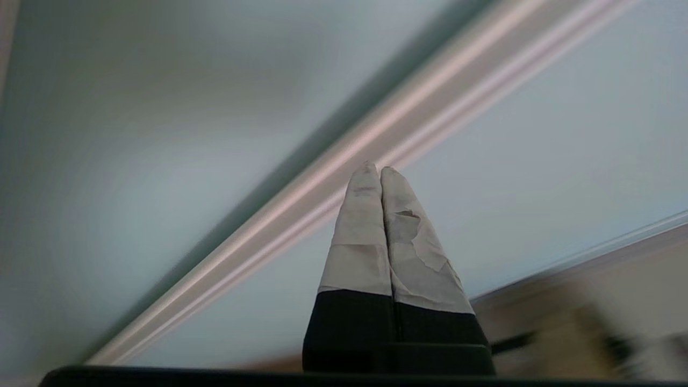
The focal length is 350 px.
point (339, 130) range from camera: 9 inches
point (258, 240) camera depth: 11 inches
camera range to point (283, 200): 10 inches
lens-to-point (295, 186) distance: 10 inches
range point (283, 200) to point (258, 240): 2 inches
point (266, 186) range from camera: 10 inches
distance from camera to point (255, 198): 10 inches
